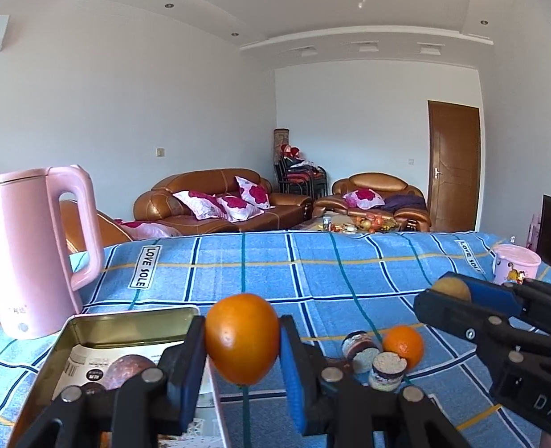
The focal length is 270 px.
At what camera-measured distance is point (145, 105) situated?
7.718 feet

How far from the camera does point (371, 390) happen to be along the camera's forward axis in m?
0.071

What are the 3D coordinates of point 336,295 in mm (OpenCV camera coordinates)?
(86, 97, 362)

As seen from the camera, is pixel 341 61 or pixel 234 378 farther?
pixel 341 61

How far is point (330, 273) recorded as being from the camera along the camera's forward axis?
0.406m

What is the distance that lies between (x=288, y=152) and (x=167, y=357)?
4240mm

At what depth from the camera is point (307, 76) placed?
421.5 centimetres

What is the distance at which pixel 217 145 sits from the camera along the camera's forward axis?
3.357m

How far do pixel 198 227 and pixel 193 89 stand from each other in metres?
1.910

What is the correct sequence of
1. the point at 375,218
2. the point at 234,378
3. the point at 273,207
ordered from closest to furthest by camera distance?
1. the point at 234,378
2. the point at 375,218
3. the point at 273,207

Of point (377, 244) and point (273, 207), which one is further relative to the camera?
point (273, 207)

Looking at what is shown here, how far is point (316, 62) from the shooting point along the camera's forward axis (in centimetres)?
407.9

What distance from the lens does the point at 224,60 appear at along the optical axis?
10.803 ft

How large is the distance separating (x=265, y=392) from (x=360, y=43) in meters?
4.276

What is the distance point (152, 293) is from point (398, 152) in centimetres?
423.2

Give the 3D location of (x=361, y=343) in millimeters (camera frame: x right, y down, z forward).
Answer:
(84, 109, 229)

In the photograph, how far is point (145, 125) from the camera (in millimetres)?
2390

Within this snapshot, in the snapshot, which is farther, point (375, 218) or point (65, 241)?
point (375, 218)

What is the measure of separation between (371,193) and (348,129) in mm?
1289

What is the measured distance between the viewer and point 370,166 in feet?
13.268

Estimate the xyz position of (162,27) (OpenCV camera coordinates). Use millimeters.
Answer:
(-1164, -2280, 2302)

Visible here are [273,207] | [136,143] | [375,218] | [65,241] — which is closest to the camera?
[65,241]

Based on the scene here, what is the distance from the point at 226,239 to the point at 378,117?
418.3 cm
